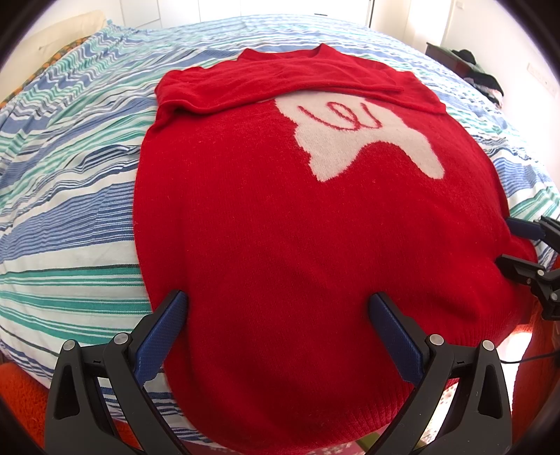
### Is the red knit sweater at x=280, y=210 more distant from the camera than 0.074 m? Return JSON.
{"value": true}

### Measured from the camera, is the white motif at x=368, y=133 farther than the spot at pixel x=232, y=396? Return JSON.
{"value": true}

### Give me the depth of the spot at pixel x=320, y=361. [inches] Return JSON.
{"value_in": 3.2}

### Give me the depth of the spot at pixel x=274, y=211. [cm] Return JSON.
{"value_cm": 10.9}

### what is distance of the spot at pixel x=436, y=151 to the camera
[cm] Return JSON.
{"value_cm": 13.6}

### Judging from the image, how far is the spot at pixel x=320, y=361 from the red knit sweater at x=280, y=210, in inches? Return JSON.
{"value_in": 2.9}

